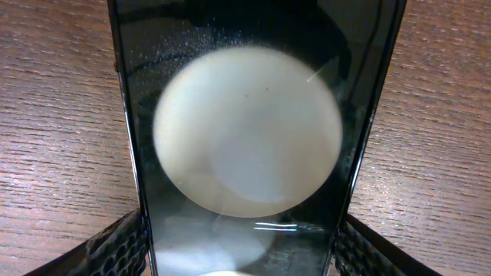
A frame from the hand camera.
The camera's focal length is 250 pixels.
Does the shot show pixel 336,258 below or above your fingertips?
Below

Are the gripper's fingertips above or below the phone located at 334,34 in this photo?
Below

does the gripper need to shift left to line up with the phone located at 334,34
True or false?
False

